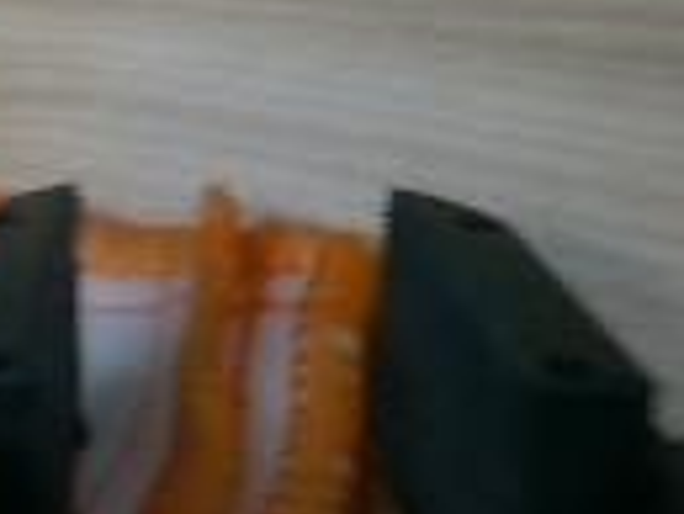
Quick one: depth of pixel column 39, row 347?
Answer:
72 millimetres.
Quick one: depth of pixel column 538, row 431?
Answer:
73 millimetres.
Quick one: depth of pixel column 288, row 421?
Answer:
97 millimetres.
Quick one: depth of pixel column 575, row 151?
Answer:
124 millimetres.
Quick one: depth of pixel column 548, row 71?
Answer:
128 millimetres.
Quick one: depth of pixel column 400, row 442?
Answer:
93 millimetres.
